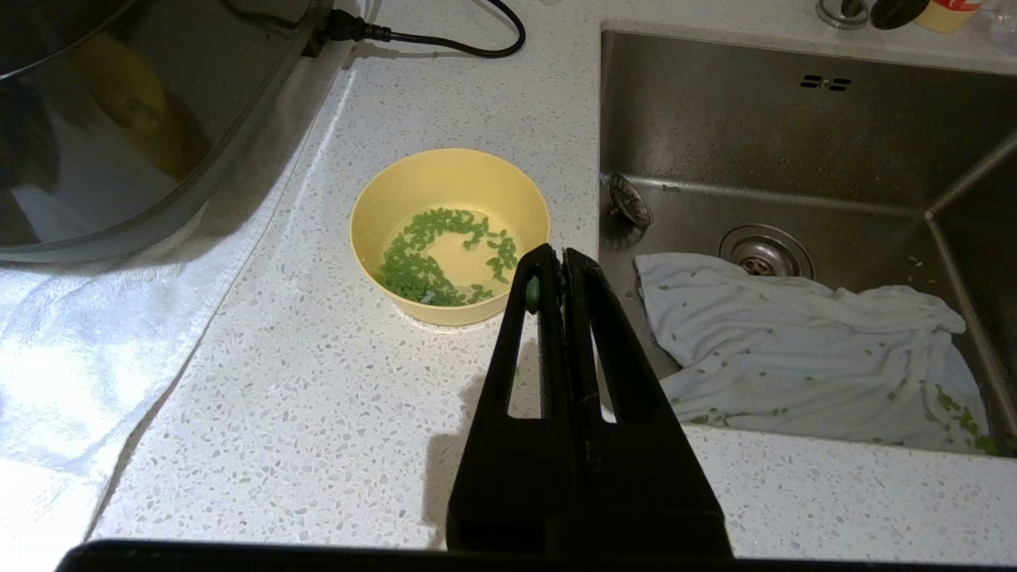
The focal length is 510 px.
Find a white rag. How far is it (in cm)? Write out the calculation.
Pixel: (802, 350)
Edges: (650, 334), (969, 368)
Apparent span = √((969 - 650)² + (368 - 334)²) = 321 px
Physical span ≈ 33.1 cm
Distance from the camera = focal length · physical span / apparent span = 510 · 33.1 / 321 = 52.6 cm
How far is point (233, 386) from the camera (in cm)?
28.4
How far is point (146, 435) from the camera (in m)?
0.268
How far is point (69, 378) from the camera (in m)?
0.279
